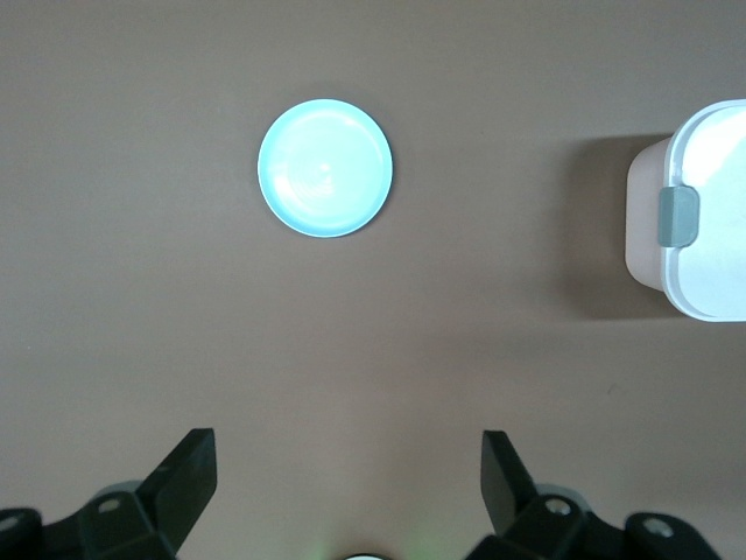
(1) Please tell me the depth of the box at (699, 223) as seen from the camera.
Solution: 48.3 centimetres
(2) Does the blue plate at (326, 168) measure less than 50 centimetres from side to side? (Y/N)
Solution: Y
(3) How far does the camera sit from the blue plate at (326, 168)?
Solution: 62.9 centimetres
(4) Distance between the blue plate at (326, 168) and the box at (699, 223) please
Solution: 45.3 centimetres
